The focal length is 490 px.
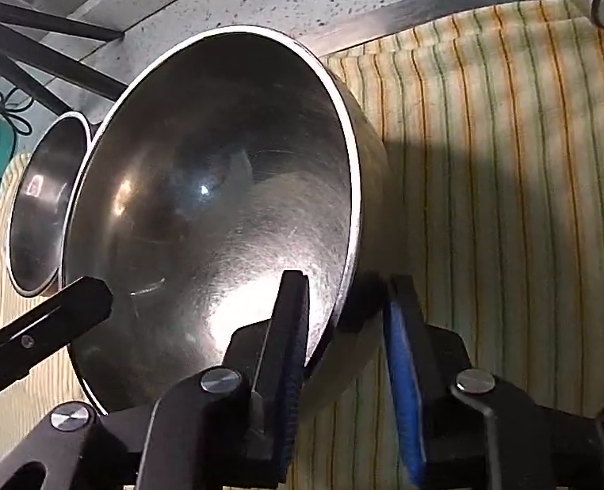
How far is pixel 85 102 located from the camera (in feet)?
1.44

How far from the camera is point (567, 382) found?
13.8 cm

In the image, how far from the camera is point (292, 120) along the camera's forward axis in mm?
175

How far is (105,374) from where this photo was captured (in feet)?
0.57

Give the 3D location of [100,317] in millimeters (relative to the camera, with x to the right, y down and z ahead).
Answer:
(-79, 31, 182)

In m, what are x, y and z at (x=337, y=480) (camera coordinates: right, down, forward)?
(0.012, 0.096, 0.181)

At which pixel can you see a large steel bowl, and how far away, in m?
[219, 218], 0.200 m

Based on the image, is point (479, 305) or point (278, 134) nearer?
point (479, 305)

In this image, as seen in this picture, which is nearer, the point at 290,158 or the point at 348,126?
the point at 348,126

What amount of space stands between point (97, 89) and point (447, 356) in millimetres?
358

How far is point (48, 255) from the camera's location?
28.9cm

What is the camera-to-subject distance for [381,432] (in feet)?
0.57

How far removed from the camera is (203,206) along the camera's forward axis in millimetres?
204

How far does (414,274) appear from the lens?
178 mm

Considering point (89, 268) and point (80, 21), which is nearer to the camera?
point (89, 268)

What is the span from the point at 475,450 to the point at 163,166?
6.83 inches

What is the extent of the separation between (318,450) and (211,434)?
12.7 cm

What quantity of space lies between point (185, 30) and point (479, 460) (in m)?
0.37
